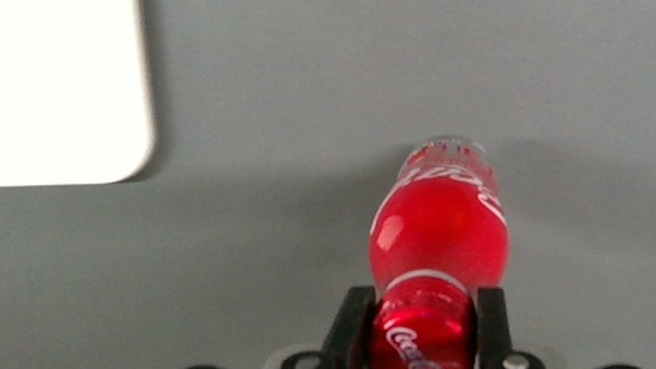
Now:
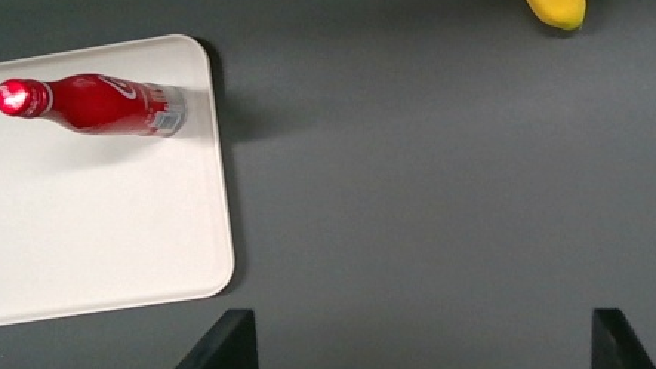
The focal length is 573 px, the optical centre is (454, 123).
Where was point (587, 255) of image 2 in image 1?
out of view
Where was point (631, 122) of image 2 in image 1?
out of view
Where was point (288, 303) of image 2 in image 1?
[227, 202]
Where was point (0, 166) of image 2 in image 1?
out of view
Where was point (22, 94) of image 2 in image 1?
out of view
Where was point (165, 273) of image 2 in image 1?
[46, 142]
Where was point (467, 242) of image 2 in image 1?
[496, 142]
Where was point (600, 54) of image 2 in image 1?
out of view
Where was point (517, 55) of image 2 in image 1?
out of view
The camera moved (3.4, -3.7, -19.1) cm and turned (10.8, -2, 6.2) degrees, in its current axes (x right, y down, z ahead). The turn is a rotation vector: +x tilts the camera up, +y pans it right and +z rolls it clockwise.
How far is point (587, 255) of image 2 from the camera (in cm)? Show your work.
Match in image 1: out of view, so can't triangulate
Depth ≈ 55.8 cm
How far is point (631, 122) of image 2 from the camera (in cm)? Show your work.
Match in image 1: out of view, so can't triangulate
Depth ≈ 56.1 cm
